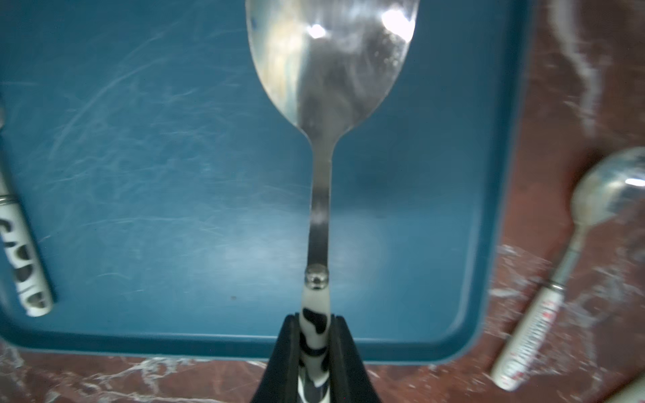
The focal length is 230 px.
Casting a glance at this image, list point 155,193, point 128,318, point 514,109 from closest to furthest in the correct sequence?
1. point 514,109
2. point 155,193
3. point 128,318

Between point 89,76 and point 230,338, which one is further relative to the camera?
point 230,338

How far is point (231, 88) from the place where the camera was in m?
0.141

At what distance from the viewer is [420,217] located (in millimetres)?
154

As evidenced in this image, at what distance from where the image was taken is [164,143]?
0.149m

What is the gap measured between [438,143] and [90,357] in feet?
1.065

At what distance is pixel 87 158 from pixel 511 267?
0.308m

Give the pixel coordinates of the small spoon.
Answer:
(607,188)

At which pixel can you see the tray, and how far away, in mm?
(140, 209), 159 mm

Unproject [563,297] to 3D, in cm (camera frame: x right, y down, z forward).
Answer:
(18.4, 6.9, 16.9)

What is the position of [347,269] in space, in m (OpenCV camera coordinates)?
(0.022, 0.047, 0.163)

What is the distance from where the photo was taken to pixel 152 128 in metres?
0.148

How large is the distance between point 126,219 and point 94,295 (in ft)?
0.229

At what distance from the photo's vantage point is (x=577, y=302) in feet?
0.557

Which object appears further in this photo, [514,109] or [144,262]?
[144,262]

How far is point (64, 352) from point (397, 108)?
12.07 inches

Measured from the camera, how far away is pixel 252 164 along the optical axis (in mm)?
150

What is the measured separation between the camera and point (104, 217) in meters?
0.161

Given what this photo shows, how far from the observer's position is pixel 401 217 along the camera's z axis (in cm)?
15.5
